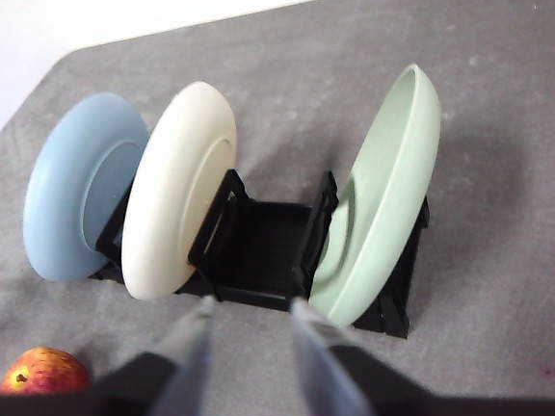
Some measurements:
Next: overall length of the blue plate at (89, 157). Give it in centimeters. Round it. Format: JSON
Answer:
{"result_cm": 18}
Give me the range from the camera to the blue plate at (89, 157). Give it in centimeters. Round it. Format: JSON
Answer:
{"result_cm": 38}
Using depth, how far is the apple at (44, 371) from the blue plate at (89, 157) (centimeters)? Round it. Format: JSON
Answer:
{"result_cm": 19}
